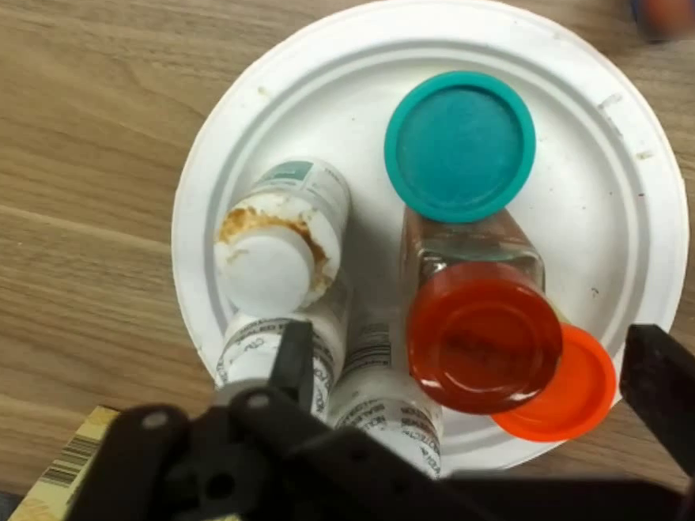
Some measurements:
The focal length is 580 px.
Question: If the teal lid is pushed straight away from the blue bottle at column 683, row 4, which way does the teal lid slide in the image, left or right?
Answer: left

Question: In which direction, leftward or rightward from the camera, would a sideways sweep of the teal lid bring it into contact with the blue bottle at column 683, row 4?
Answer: rightward

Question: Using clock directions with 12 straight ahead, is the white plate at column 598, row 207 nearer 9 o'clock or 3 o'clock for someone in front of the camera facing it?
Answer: 9 o'clock

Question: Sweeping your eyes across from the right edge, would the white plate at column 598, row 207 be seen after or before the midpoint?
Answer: before

